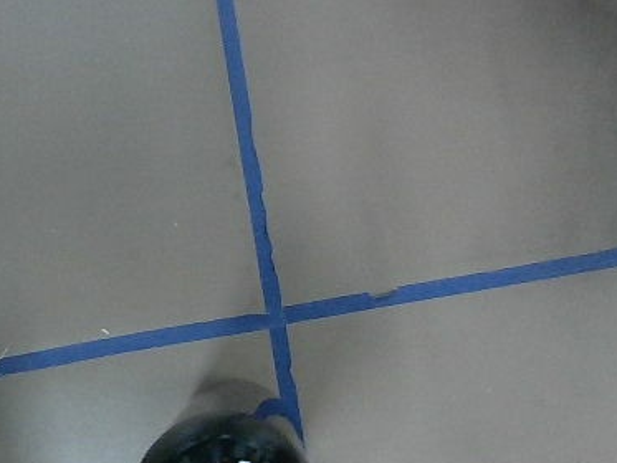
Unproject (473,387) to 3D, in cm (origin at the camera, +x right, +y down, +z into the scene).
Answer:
(9.3, 8.8, 43.7)

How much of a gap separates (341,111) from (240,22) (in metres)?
0.078

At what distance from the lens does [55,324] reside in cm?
42.5

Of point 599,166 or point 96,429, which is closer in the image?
point 96,429

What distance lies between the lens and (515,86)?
0.452 m

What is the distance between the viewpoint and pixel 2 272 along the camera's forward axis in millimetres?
425

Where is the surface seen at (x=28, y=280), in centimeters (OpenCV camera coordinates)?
(-16.0, 2.8, 42.6)

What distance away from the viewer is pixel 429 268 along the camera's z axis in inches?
17.36

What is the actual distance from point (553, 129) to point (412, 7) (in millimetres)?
106

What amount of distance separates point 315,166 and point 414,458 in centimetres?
17.5

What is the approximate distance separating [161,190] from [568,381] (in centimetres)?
25.4

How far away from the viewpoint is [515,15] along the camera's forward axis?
1.492ft

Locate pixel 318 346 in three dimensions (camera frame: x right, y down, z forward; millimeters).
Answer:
(5, 65, 433)

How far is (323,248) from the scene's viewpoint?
1.437ft

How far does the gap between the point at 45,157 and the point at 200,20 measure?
0.120 metres

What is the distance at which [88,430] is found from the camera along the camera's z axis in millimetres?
422

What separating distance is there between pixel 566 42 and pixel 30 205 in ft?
1.054

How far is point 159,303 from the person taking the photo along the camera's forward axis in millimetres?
430

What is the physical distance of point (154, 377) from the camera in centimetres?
42.6
